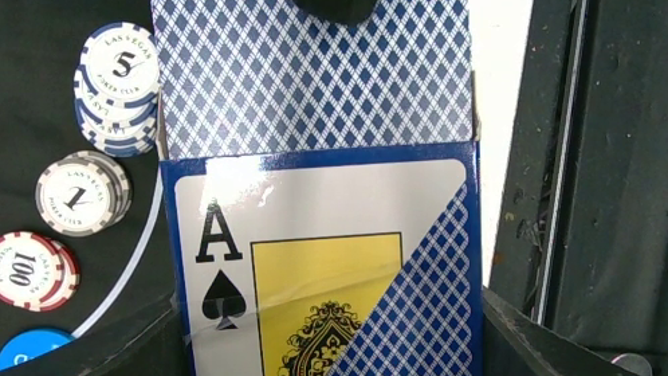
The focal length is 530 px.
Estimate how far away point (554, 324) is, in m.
0.312
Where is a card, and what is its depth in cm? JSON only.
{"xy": [295, 242], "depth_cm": 10.9}
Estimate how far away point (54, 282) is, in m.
0.276
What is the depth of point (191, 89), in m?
0.105
